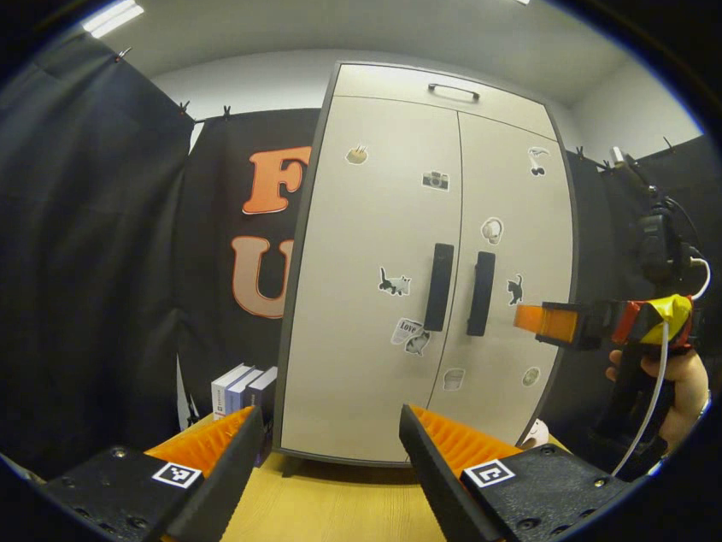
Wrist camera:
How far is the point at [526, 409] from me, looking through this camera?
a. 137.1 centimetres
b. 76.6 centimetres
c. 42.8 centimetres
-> c. 42.8 centimetres
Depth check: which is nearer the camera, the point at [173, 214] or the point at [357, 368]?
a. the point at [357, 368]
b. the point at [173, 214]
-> a. the point at [357, 368]
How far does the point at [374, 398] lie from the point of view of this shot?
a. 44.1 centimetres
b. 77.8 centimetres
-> a. 44.1 centimetres
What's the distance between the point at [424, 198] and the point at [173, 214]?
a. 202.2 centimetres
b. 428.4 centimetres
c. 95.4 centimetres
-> c. 95.4 centimetres
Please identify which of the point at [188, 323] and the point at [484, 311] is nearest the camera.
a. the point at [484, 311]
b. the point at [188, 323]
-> a. the point at [484, 311]
